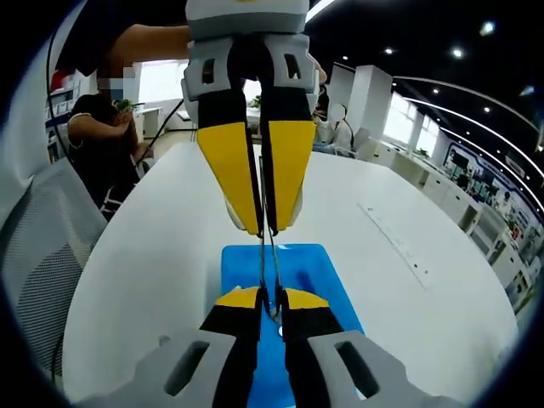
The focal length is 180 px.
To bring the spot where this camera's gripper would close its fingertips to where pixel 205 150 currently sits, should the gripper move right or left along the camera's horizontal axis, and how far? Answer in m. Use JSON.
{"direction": "left", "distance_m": 0.031}

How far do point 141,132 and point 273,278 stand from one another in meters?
3.827

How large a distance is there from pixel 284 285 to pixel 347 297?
0.088m

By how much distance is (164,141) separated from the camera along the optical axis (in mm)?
3053

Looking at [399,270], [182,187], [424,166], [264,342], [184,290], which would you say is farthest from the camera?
[424,166]

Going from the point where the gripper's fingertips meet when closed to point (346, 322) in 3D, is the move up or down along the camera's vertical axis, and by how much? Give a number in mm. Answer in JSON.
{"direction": "down", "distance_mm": 52}

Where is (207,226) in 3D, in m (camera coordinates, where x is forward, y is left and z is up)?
(0.286, 0.109, -0.031)

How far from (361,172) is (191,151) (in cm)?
68.3

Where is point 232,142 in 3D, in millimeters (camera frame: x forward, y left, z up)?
(66, 16, 26)

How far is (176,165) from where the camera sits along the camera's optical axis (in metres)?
0.471

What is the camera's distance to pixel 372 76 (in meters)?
2.707

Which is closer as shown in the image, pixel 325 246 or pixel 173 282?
pixel 173 282

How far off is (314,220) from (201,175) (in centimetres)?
30.4

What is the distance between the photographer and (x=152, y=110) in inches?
108.82

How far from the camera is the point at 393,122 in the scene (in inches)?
144.23

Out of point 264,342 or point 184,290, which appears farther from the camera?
point 184,290

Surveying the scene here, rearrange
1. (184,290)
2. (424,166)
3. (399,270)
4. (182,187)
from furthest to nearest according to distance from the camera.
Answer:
1. (424,166)
2. (182,187)
3. (399,270)
4. (184,290)

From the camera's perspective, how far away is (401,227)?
1.257ft

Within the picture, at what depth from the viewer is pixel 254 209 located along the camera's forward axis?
6.8cm

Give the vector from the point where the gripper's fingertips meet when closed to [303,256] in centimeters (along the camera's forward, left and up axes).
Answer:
(9.4, -3.3, 0.1)

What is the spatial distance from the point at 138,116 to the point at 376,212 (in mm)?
3771

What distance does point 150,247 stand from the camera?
8.66 inches

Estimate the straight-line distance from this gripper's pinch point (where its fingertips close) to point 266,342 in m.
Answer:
0.081

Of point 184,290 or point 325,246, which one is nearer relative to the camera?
point 184,290

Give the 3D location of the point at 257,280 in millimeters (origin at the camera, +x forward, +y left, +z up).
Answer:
(214, 21, -93)

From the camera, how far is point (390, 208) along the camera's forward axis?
0.460 meters
